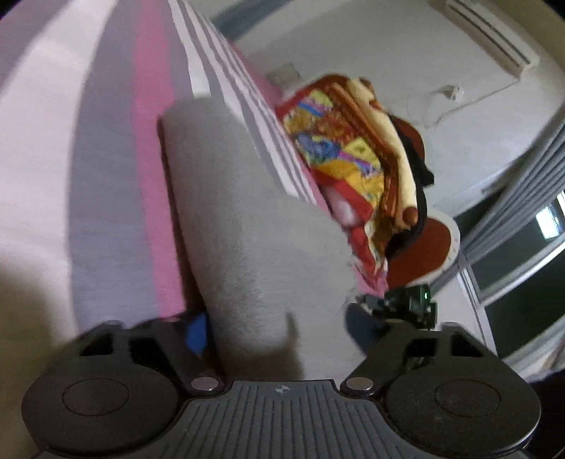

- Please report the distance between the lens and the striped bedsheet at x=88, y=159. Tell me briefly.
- I'd estimate 0.10 m.
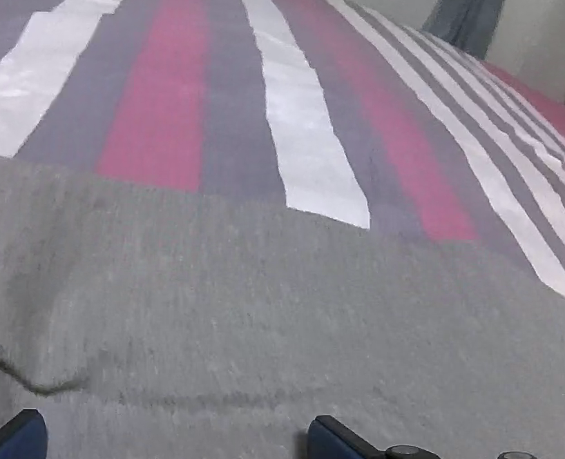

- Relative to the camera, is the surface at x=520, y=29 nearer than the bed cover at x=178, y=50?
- No.
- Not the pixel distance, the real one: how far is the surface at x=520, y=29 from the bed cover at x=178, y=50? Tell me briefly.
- It comes to 2.09 m.
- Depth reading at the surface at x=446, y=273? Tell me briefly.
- 0.27 m.
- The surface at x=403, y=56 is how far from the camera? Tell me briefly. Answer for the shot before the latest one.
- Approximately 1.30 m.
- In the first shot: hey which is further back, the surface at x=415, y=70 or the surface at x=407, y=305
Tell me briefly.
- The surface at x=415, y=70, it's more distant.
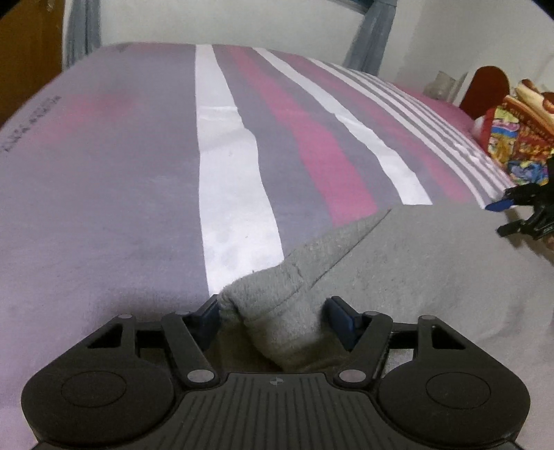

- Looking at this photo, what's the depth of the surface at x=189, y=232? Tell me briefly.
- I'd say 0.15 m.
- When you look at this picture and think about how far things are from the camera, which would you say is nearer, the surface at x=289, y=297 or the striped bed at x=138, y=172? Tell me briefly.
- The closer one is the surface at x=289, y=297.
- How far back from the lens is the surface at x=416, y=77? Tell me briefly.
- The surface at x=416, y=77 sits about 1.53 m away.
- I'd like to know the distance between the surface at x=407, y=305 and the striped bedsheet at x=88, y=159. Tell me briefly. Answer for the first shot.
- Roughly 0.42 m in a straight line.
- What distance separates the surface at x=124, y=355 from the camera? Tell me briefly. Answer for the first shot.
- Roughly 0.06 m.
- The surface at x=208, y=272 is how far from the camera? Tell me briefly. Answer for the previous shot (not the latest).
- About 0.20 m.
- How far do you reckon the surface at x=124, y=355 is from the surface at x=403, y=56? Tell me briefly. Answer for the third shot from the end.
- Estimated: 2.00 m.
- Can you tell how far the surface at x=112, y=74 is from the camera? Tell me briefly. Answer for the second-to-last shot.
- It's roughly 0.33 m from the lens.
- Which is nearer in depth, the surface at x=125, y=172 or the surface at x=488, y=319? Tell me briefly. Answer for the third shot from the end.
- The surface at x=125, y=172, by the look of it.
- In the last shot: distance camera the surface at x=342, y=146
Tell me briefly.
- About 0.27 m from the camera.
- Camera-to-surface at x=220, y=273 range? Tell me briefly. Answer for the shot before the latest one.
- Somewhere near 0.20 m.
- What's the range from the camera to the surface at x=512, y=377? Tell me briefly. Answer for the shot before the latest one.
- Estimated at 0.23 m.
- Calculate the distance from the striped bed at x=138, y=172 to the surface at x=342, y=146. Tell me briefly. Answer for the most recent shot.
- Straight line: 0.22 m.
